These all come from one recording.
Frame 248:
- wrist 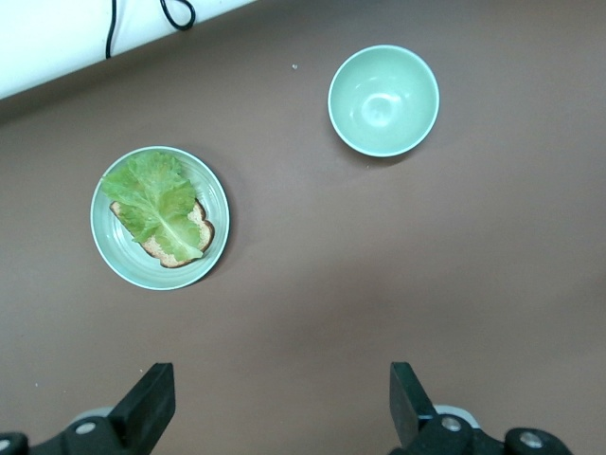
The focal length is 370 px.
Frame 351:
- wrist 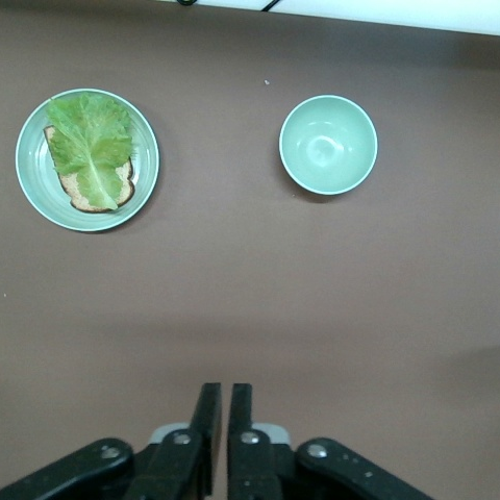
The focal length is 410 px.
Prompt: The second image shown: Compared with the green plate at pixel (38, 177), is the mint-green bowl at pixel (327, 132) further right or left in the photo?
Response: right

